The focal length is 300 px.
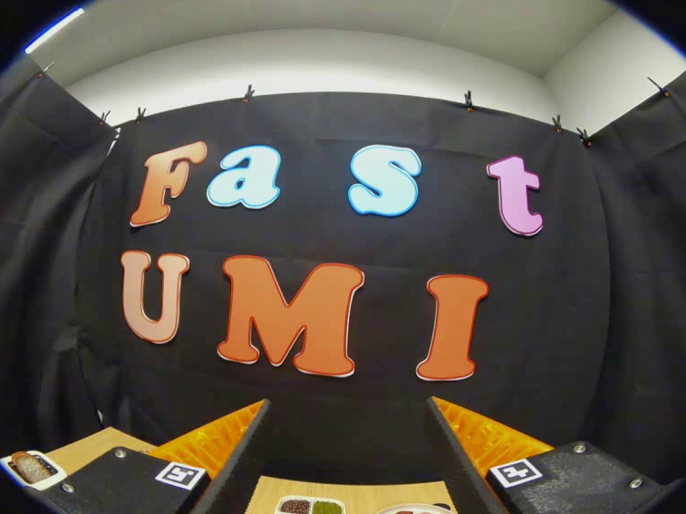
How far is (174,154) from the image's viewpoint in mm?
848

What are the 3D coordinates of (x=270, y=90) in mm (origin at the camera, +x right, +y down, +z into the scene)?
(-322, -852, 1087)

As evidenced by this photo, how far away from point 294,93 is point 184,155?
1.464ft

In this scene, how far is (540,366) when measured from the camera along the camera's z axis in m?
0.603

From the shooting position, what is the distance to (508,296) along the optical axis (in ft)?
2.127

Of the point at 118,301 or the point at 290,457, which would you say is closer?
the point at 290,457

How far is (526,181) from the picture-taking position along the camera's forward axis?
73.5 centimetres

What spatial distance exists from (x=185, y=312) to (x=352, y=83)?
119.9cm

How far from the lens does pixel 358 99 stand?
0.863 metres

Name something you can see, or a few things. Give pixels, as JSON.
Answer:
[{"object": "pale ceiling", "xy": [326, 17]}, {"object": "black cloth wall", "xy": [625, 306]}, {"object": "small white tray", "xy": [33, 469]}]

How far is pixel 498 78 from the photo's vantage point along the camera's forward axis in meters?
1.135

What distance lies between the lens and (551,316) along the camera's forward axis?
631 mm

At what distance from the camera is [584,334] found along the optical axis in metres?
0.611

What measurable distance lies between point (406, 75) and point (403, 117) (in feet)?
1.831

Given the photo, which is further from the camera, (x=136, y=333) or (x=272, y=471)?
(x=136, y=333)

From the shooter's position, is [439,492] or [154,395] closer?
[439,492]

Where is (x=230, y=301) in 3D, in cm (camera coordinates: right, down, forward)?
(-27.9, 12.3, 69.3)

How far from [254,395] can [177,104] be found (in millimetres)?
1458
